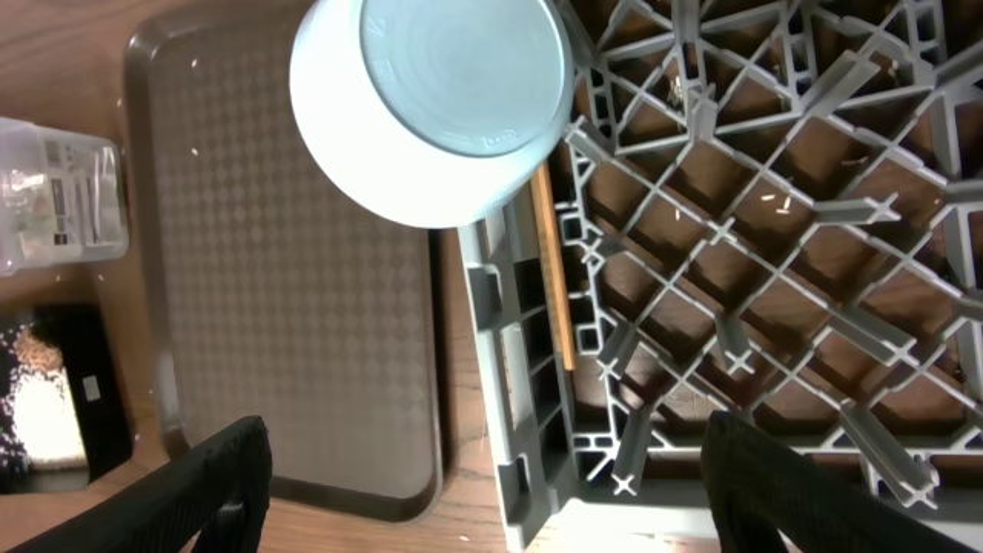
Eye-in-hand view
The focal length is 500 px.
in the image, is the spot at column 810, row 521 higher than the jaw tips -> No.
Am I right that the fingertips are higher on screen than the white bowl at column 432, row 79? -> No.
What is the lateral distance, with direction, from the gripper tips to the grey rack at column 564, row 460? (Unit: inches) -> 1.8 inches to the right.
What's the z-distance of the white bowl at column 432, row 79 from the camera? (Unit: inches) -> 6.9 inches.
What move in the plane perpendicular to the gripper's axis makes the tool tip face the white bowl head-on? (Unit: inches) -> 0.8 inches to the left, 2.4 inches up.
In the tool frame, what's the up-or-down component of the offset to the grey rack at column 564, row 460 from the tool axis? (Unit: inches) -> 6.2 inches down.
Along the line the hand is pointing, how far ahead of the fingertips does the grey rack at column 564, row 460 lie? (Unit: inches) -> 6.1 inches.
